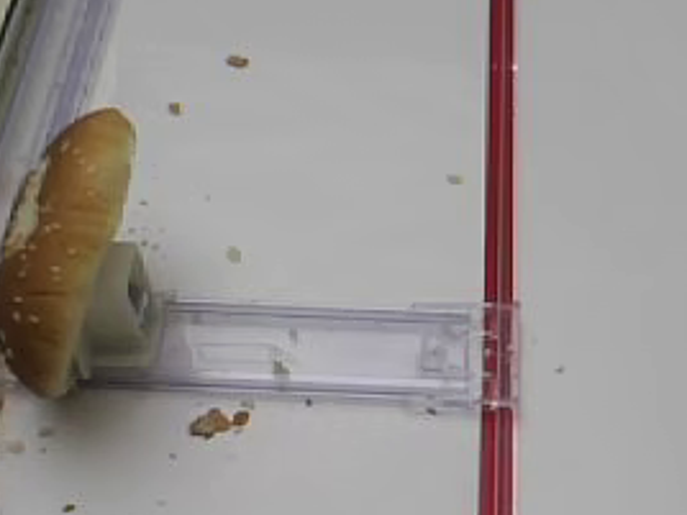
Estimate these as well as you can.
Question: Give me the range from the camera to the point at column 162, row 498.
Answer: 37.9 cm

Question: Measured from the camera, is the point at column 19, row 334 farther than the point at column 526, row 247? (yes/no)
Answer: No

Question: Report the depth difference of the point at column 421, row 119 with respect to the point at column 683, row 447.
Answer: 9.2 cm

Question: I want to know how far the point at column 296, row 239 is from the camera.
Answer: 43.9 cm

Question: How far apart, point to point, are the point at column 526, row 247 and the point at column 19, row 334?
Answer: 17.6 cm

